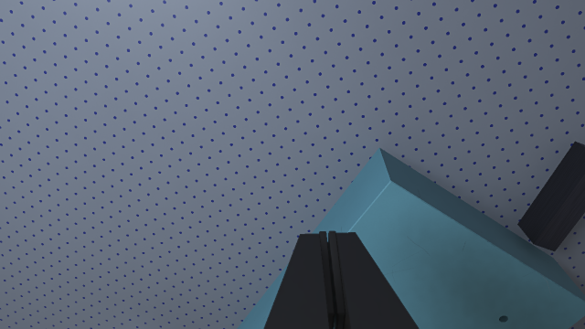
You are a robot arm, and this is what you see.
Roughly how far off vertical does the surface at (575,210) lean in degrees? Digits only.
90
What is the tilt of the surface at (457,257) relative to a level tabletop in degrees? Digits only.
0
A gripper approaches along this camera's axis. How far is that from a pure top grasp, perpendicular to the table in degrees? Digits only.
24
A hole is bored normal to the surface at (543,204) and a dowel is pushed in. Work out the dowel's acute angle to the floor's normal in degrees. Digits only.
90
